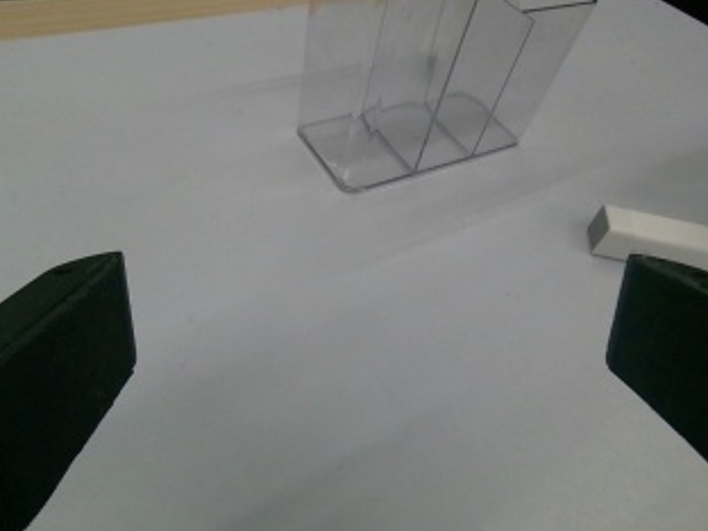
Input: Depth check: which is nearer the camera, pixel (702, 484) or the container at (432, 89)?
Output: Pixel (702, 484)
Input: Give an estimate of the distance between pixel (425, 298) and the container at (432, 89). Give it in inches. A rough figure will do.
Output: ~4 inches
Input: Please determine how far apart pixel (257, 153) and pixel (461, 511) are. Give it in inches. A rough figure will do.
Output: ~8 inches
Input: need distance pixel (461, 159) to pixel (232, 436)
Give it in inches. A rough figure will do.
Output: ~8 inches
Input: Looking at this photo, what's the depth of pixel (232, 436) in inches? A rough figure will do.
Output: ~7 inches
